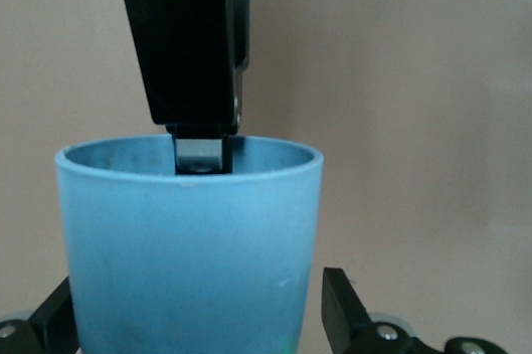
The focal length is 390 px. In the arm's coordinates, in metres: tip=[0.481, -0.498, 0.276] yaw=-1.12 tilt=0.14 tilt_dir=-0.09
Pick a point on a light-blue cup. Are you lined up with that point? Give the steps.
Light-blue cup: pixel (191, 266)
Spot straight below the gripper: (209, 291)
Offset right in the image ≈ -0.004 m
Offset up in the image ≈ 0.029 m
Image right, in the arm's axes = (cos(yaw), sin(yaw)) = (cos(-1.12), sin(-1.12)) = (0.436, -0.900)
Image up, in the arm's axes = (-sin(yaw), cos(yaw)) = (0.900, 0.436)
Move = offset right × image right + offset up × image up = -0.004 × (0.436, -0.900) + 0.029 × (0.900, 0.436) = (0.024, 0.016) m
New position = tip + move = (0.481, -0.498) + (0.024, 0.016) = (0.505, -0.482) m
Length of the move = √(0.024² + 0.016²) = 0.029 m
Lined up (within 0.02 m)? 0.029 ≥ 0.02, so no
